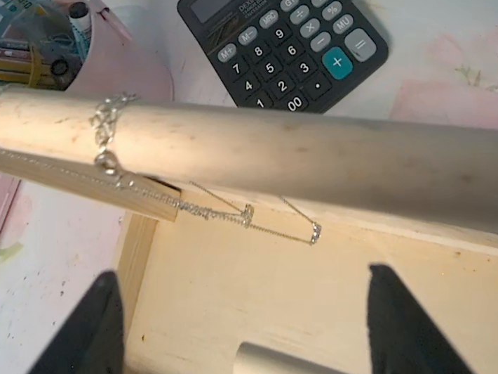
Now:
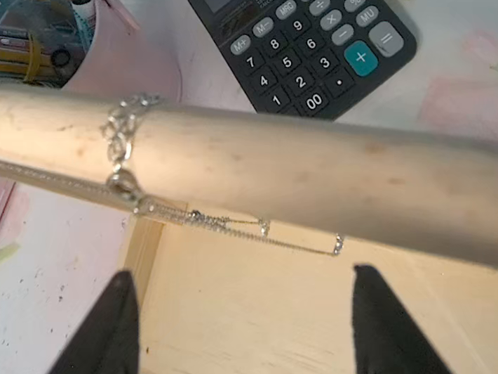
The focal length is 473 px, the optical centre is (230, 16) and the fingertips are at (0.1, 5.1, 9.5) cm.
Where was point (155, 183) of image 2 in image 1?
[132, 161]
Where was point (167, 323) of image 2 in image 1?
[161, 312]
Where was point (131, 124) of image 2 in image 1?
[113, 116]
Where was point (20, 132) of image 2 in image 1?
[26, 125]
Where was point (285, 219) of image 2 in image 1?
[231, 186]
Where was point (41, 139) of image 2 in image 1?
[42, 130]
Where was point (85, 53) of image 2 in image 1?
[82, 62]
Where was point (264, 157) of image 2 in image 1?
[211, 136]
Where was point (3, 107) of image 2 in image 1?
[12, 106]
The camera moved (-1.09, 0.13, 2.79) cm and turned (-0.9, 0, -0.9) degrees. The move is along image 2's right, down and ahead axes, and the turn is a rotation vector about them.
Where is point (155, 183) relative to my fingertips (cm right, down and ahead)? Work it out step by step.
Match in image 1: (132, 161)
Lens distortion: small
With the camera's turn undone = (132, 161) rotated by (0.9, 0, 0.9) degrees = (130, 151)
Parallax in y = 151 − 183 = -32 px
Pixels from centre = 151 − 16 = 135 px
Depth = (focal length × move down − pixels from centre × move ahead) ÷ parallax = (473 × 0.13 − 135 × 2.79) ÷ (-32) = (61.49 − 376.65) ÷ (-32) = -315.16 ÷ (-32) = 9.8 cm
Right of the camera ≈ -1.6 cm
Down from the camera ≈ 3.2 cm
From the fingertips = (right, down, depth) − fingertips = (-1.6, 3.2, 9.8) − (0.1, 5.1, 9.5) = (-1.7, -1.9, 0.3) cm
Would closing now pinch that exact spot? maybe
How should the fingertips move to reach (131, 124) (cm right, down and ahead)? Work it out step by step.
Match in image 1: (113, 116)
Lens distortion: small
With the camera's turn undone = (113, 116) rotated by (0.9, 0, 0.9) degrees = (112, 106)
Parallax in x = 112 − 131 = -19 px
Pixels from centre = 112 − 230 = -118 px
Depth = (focal length × move right − pixels from centre × move ahead) ÷ parallax = (473 × (-1.09) − (-118) × 2.79) ÷ (-19) = (-515.57 − (-329.22)) ÷ (-19) = -186.35 ÷ (-19) = 9.8 cm
Right of the camera ≈ -2.1 cm
Down from the camera ≈ 2.1 cm
From the fingertips = (right, down, depth) − fingertips = (-2.1, 2.1, 9.8) − (0.1, 5.1, 9.5) = (-2.2, -3.0, 0.3) cm
Would closing now pinch that exact spot? no
